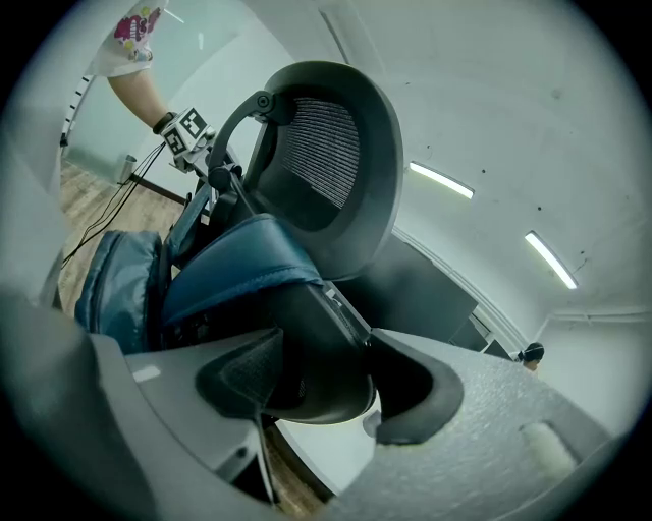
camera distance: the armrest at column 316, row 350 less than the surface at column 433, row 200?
Yes
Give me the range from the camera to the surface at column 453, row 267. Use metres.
2.197 metres
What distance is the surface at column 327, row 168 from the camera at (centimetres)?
13.6 centimetres
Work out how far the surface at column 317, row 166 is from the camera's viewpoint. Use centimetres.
14.1 centimetres
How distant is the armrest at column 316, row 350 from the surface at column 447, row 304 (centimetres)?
52.8 centimetres
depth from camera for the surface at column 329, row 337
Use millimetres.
89 millimetres
